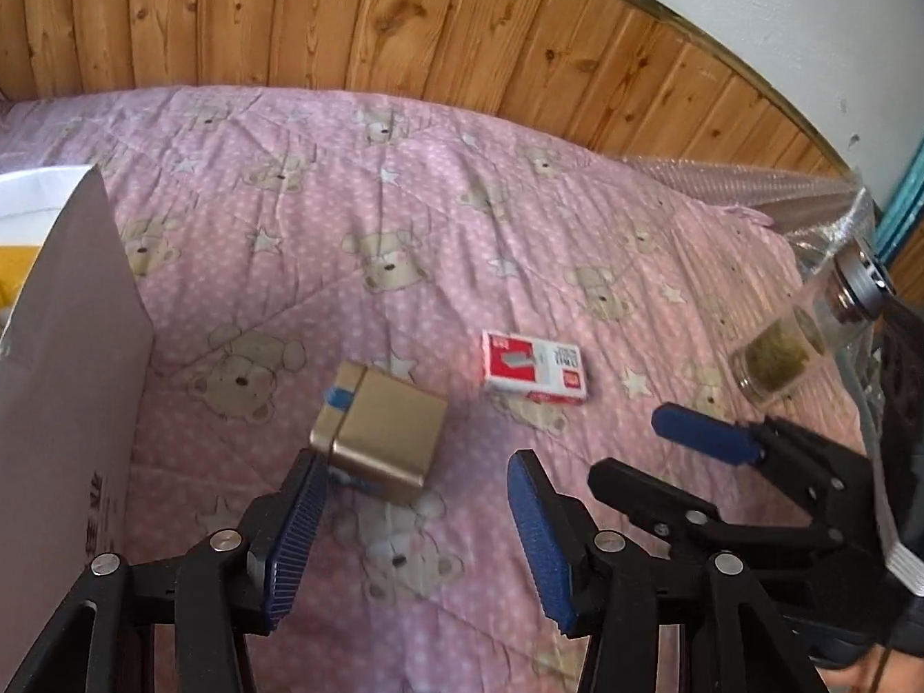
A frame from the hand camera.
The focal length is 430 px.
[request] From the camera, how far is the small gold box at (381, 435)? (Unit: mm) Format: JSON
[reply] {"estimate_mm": 176}
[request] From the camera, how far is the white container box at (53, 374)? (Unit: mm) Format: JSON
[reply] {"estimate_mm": 106}
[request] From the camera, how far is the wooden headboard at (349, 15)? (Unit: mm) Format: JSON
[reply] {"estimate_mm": 344}
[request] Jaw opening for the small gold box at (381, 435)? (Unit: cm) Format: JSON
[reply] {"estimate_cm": 5.1}
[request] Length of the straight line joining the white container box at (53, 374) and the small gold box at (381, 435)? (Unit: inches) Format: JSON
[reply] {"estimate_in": 5.2}
